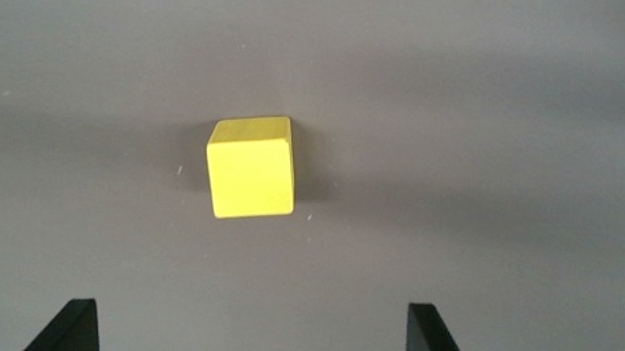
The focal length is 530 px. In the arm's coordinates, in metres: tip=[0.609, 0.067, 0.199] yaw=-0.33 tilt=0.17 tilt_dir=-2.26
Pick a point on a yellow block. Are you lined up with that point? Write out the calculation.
Yellow block: at (248, 148)
Where the gripper would land: (286, 153)
Gap right in the picture ≈ -0.022 m
Gap up in the picture ≈ 0.003 m
Picture right, in the arm's axes = (cos(yaw), sin(yaw)) = (cos(-0.33), sin(-0.33)) = (0.946, -0.324)
Picture up, in the arm's axes = (-sin(yaw), cos(yaw)) = (0.324, 0.946)
Move = gap right × picture right + gap up × picture up = -0.022 × (0.946, -0.324) + 0.003 × (0.324, 0.946) = (-0.020, 0.010) m
Target = tip + move = (0.609, 0.067) + (-0.020, 0.010) = (0.589, 0.077) m
Distance to move = √((-0.020)² + 0.010²) = 0.022 m
Lined up (within 0.02 m)? 0.022 ≥ 0.02, so no
